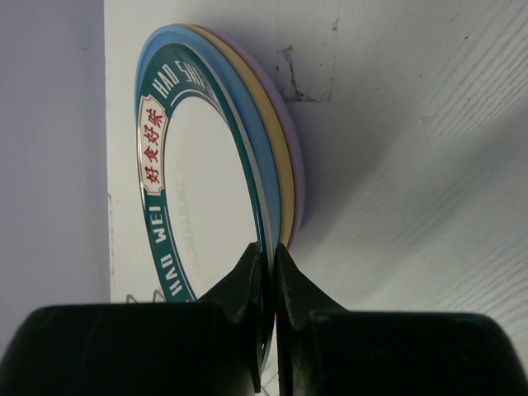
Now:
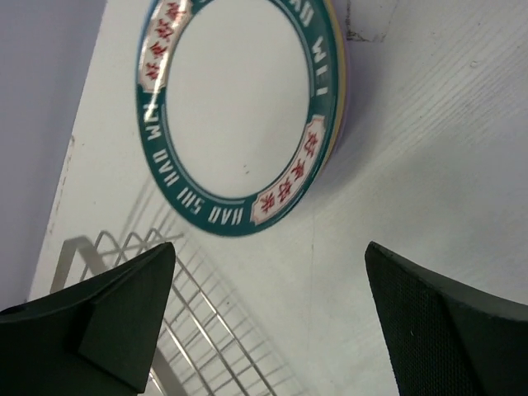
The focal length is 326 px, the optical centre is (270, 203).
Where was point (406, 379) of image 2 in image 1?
on the gripper
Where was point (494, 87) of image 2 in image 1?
[452, 144]
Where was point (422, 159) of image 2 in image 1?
[394, 222]
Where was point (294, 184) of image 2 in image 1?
hidden
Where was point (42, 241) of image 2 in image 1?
[110, 280]
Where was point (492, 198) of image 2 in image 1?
[475, 266]
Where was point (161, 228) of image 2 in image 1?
hidden
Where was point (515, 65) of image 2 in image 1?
[470, 119]
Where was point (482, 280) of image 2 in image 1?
hidden
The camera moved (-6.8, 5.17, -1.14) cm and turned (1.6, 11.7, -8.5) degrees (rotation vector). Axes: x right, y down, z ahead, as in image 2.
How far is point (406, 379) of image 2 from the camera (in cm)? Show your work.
Match in image 1: it moves with the camera, so can't triangulate
Depth ~ 10.4 cm
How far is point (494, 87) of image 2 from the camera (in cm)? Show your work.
Match in image 1: (452, 144)
Lens distortion: small
Without the rotation = (452, 144) rotated by (-1.6, -11.7, 8.5) degrees = (378, 178)
Shift in x = 378 - 494 = -116 px
Pixels from centre = 378 - 270 = 108 px
Depth = (focal length * move right - pixels from centre * move ahead) / shift = (326 * (-6.8) - 108 * (-1.14)) / (-116) = (-2216.8 - (-123.12)) / (-116) = -2093.68 / (-116) = 18.0 cm
